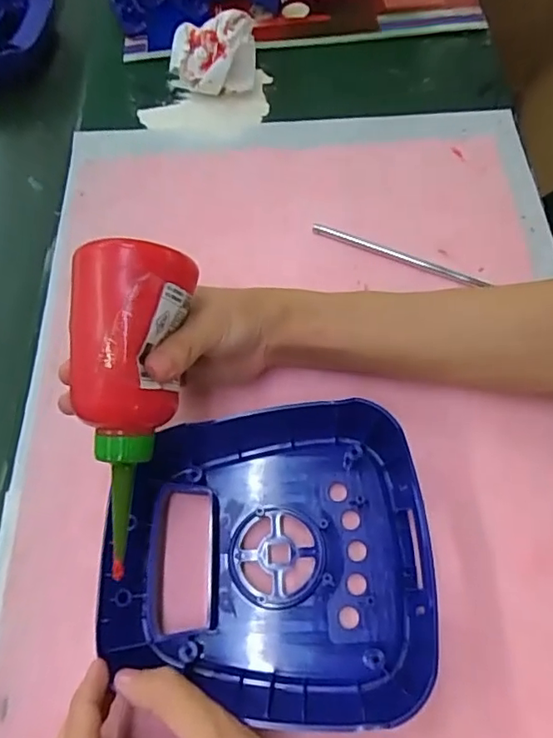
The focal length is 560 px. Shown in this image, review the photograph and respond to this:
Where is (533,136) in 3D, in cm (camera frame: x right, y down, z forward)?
(61.0, -55.0, 129.1)

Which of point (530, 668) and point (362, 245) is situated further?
point (362, 245)

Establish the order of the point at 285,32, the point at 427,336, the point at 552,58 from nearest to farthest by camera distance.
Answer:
the point at 427,336, the point at 285,32, the point at 552,58

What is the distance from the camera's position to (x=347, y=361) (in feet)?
1.233

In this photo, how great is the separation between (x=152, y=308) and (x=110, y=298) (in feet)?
0.071

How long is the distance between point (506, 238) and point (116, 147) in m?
0.342

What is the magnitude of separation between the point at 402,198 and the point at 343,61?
0.632 feet

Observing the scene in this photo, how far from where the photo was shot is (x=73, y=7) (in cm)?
59.5

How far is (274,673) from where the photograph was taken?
31.5 centimetres

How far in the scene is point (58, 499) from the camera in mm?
358

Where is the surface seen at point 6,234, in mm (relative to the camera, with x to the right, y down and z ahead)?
(-228, -114, 474)

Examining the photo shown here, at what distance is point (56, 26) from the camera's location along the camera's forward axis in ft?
1.912

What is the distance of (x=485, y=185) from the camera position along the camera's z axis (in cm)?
46.5

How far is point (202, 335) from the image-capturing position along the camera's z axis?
0.318 metres

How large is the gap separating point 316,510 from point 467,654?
121 millimetres

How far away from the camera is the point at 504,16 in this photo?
38.50 inches

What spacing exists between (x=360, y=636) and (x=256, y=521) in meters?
0.086

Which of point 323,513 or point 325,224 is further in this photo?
point 325,224

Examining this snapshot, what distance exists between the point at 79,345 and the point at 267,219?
0.730ft

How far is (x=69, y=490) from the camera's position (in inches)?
14.14

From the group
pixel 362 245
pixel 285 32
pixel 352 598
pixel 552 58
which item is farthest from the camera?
pixel 552 58

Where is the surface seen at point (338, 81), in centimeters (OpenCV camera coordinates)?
(6.5, -30.2, 57.3)

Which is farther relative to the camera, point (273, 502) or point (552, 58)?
point (552, 58)
